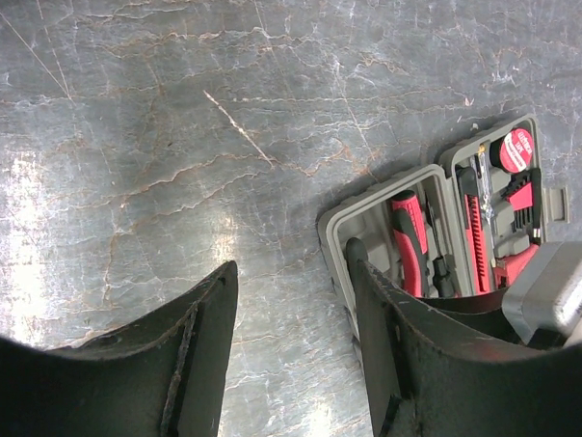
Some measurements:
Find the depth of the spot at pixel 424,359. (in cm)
6.6
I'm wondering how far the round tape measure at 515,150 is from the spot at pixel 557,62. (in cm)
12.7
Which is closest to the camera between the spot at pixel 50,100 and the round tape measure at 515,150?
spot at pixel 50,100
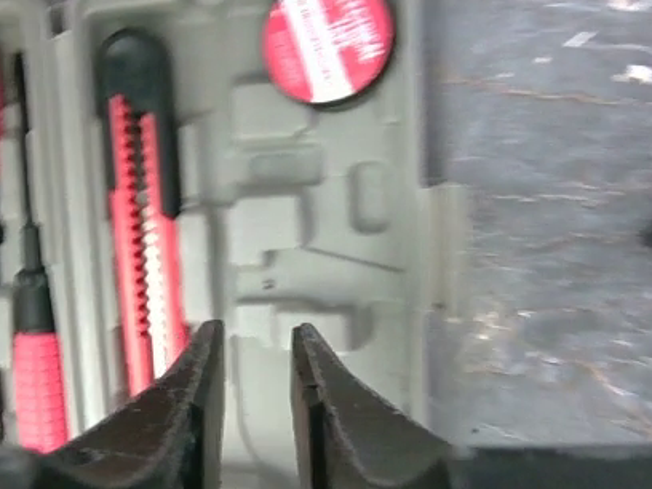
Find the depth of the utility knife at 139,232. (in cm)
22.7
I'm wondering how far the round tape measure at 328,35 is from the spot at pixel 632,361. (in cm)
15.4
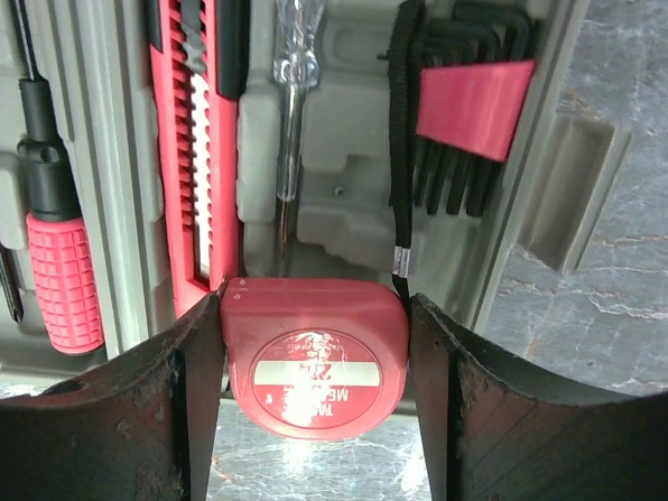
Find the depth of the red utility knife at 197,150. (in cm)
13.9
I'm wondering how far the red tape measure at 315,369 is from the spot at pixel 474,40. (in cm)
11.0
